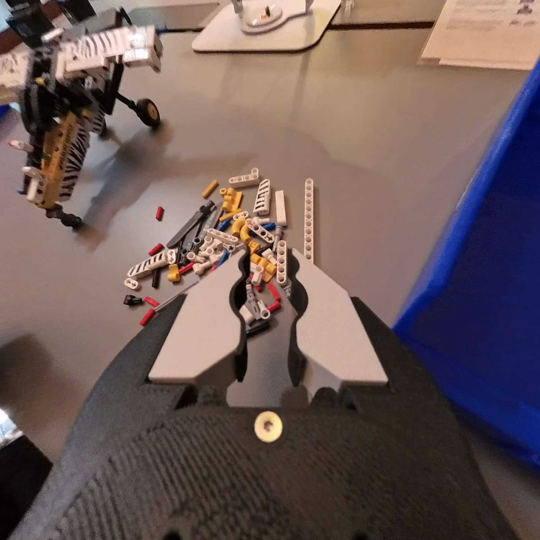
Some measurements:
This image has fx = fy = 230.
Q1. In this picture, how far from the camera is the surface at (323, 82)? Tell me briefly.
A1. In camera coordinates, the surface at (323, 82) has a depth of 288 millimeters.

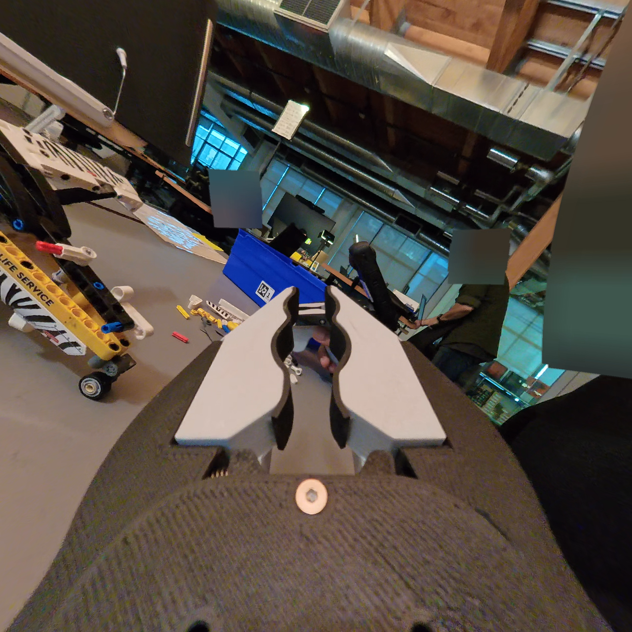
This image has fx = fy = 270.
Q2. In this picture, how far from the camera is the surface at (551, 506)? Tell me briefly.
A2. In camera coordinates, the surface at (551, 506) has a depth of 218 millimeters.

